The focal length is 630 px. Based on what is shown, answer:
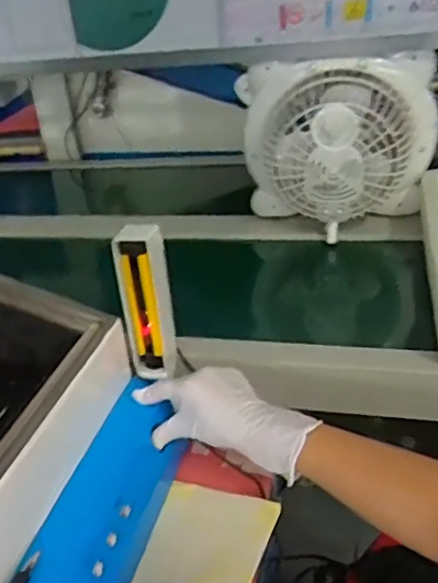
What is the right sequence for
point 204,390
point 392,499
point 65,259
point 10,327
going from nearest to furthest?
point 392,499 < point 204,390 < point 10,327 < point 65,259

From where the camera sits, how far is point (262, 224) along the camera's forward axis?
990mm

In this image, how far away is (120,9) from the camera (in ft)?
2.82

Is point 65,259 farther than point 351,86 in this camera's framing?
Yes

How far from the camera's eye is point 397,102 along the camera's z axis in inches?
32.49

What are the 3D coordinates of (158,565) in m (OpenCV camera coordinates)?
(-0.054, 0.250, 0.551)

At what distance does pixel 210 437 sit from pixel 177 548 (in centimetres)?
10.8

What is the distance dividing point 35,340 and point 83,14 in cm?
49.6

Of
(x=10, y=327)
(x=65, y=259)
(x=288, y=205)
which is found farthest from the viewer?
(x=65, y=259)

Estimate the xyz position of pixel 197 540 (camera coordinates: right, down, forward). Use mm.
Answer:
(-20, 232, 569)

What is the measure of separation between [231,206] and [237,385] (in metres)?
0.84

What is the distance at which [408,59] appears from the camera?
0.84 metres

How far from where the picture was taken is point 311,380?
0.66 metres

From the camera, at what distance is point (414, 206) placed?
3.133 ft

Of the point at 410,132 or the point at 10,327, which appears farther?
the point at 410,132

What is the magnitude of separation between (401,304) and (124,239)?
52.5 cm

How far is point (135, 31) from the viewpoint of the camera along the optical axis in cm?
89.1

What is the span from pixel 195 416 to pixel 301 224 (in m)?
0.44

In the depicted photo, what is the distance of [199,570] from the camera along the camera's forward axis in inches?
21.53

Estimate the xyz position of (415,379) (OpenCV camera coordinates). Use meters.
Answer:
(0.194, 0.088, 0.636)

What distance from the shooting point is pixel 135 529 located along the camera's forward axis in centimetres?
51.8

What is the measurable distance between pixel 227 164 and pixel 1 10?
53.2cm
